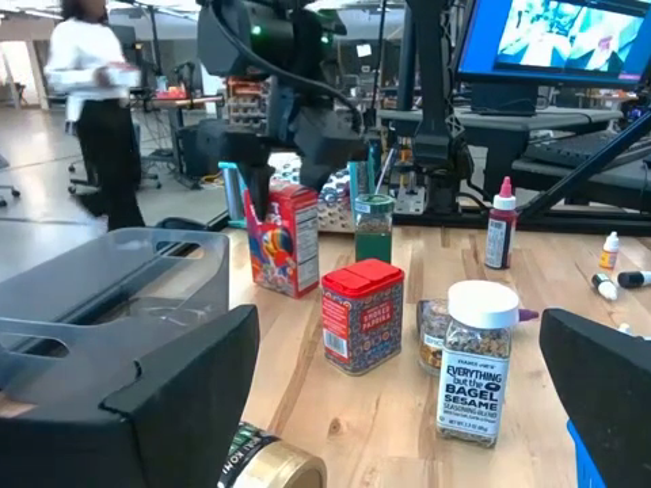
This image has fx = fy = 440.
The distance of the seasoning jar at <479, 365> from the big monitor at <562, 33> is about 104.9 centimeters.
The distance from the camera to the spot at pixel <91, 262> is 49.6 centimeters.
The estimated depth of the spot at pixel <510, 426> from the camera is 34.0 centimeters.
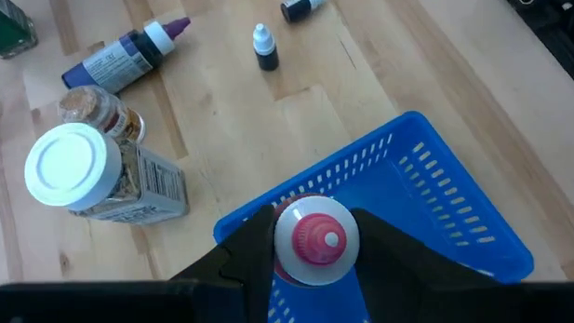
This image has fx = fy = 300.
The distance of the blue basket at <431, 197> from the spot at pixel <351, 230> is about 15.5 centimeters.
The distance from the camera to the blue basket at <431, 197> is 21.9 centimeters.
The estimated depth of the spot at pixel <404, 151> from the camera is 22.1 centimeters.
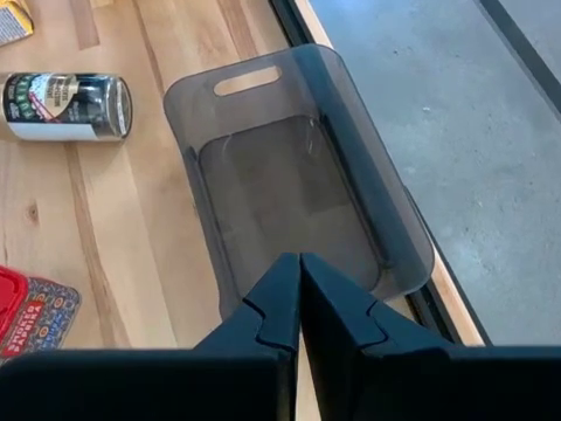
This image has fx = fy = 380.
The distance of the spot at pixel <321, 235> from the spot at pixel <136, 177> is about 17.4 centimeters.
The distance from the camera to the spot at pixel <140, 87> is 37.4 centimeters.
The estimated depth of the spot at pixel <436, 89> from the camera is 140.2 centimeters.
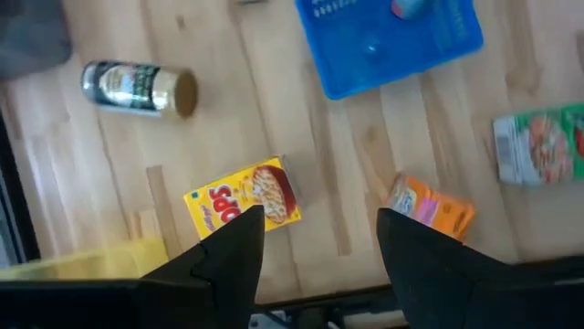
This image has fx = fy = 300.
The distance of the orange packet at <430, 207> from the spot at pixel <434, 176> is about 13.2 centimeters.
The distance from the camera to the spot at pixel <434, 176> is 34.1 centimeters.
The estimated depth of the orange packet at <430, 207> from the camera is 22.4 centimeters.
